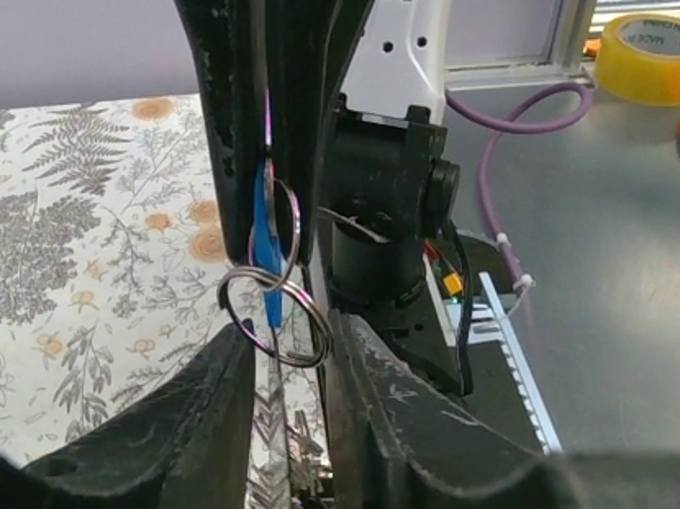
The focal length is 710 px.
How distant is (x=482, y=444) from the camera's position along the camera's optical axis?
0.080 metres

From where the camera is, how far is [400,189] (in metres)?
0.391

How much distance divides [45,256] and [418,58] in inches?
12.87

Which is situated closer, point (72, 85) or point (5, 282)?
point (5, 282)

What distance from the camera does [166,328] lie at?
0.479 m

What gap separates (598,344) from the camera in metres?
0.472

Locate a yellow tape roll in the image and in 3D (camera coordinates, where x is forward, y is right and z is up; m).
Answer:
(657, 54), at (0.666, 0.294, 0.186)

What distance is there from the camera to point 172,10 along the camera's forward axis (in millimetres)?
673

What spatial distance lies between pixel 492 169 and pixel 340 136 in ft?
0.844

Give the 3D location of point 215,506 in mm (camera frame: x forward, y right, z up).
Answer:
(92, -16, -33)

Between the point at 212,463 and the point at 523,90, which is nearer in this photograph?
the point at 212,463

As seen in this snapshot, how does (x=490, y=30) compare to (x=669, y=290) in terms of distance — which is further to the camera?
(x=490, y=30)

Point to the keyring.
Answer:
[274,316]

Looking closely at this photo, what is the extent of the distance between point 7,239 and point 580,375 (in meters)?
0.434

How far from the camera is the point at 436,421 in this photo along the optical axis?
0.088 m

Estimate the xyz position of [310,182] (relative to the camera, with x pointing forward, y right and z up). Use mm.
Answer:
(116, -5, 12)

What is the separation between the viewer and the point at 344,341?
0.122 m

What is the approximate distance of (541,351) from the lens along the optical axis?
0.469 metres
